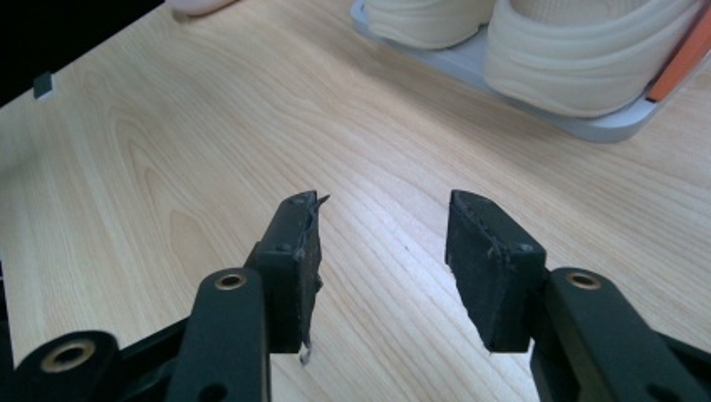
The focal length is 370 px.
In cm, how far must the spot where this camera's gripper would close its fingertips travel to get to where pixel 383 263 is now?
9.0

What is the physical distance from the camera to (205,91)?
0.328 meters

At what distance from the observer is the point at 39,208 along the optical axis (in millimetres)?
300

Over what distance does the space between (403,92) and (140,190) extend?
0.699 ft

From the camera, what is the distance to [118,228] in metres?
0.263

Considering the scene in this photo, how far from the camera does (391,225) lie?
0.209m

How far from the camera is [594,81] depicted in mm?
174

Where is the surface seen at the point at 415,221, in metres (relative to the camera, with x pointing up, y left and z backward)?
(-0.012, -0.034, -0.206)

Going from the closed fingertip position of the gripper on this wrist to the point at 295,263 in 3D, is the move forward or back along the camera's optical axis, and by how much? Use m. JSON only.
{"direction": "back", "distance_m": 0.041}

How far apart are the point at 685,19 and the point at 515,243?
18.0cm

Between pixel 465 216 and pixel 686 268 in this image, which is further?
pixel 686 268

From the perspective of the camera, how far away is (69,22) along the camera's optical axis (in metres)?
0.434

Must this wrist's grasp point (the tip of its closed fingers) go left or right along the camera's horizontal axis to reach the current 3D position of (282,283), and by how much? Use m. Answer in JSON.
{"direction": "left", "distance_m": 0.023}

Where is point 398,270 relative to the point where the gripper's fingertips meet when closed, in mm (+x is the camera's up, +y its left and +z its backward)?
(-31, -14, -81)

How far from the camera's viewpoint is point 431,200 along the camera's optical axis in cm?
21.1

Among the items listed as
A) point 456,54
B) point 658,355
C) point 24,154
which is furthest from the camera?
point 24,154

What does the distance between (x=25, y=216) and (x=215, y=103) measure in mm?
181

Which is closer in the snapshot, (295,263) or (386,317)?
(295,263)

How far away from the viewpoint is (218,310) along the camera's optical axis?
0.062 meters

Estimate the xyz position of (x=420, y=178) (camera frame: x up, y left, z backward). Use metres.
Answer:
(0.013, -0.039, -0.221)

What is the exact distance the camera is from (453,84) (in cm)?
25.5

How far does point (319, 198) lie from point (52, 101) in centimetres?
36.0

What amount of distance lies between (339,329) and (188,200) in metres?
0.150

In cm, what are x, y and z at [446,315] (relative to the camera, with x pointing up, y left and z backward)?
(-5.5, -4.4, -17.5)

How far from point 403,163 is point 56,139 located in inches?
13.48

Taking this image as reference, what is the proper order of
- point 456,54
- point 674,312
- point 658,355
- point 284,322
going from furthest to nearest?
1. point 456,54
2. point 674,312
3. point 284,322
4. point 658,355
